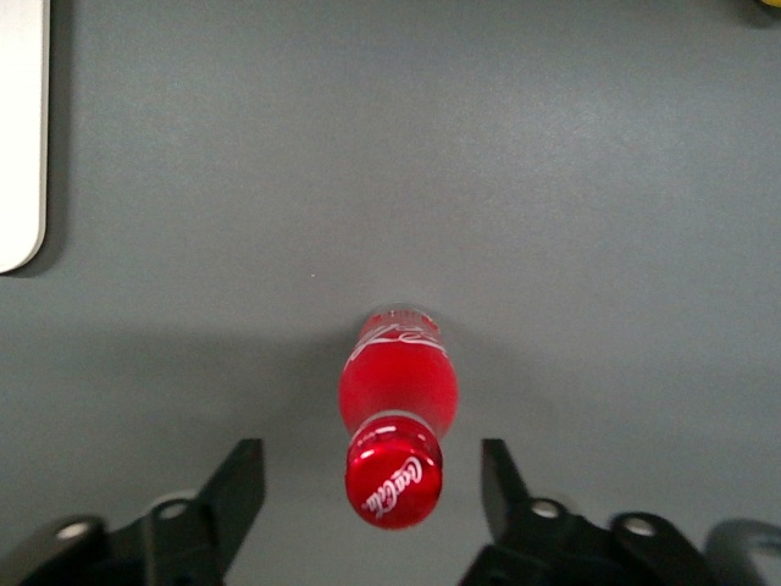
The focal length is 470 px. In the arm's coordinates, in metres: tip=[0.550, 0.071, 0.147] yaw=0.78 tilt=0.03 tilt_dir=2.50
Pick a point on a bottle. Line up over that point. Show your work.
Bottle: pixel (393, 404)
Going straight down, the gripper lands at: (366, 455)
Offset right in the picture ≈ 0.009 m
Offset up in the picture ≈ 0.013 m
Picture right, in the arm's axes = (cos(yaw), sin(yaw)) = (cos(0.78), sin(0.78)) = (0.711, 0.703)
Picture up, in the arm's axes = (-sin(yaw), cos(yaw)) = (-0.703, 0.711)
Move = offset right × picture right + offset up × picture up = 0.009 × (0.711, 0.703) + 0.013 × (-0.703, 0.711) = (-0.003, 0.016) m
New position = tip + move = (0.550, 0.071) + (-0.003, 0.016) = (0.547, 0.087) m
Length of the move = √((-0.003)² + 0.016²) = 0.016 m
Lined up already (within 0.02 m)? 0.016 < 0.02, so yes
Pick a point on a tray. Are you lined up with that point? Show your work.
Tray: pixel (18, 136)
Going straight down, the gripper lands at: (366, 455)
Offset right in the picture ≈ -0.227 m
Offset up in the picture ≈ 0.143 m
Picture right, in the arm's axes = (cos(yaw), sin(yaw)) = (cos(0.78), sin(0.78)) = (0.711, 0.703)
Picture up, in the arm's axes = (-sin(yaw), cos(yaw)) = (-0.703, 0.711)
Move = offset right × picture right + offset up × picture up = -0.227 × (0.711, 0.703) + 0.143 × (-0.703, 0.711) = (-0.262, -0.058) m
New position = tip + move = (0.550, 0.071) + (-0.262, -0.058) = (0.288, 0.013) m
Length of the move = √((-0.262)² + (-0.058)²) = 0.268 m
Lined up (within 0.02 m)? 0.268 ≥ 0.02, so no
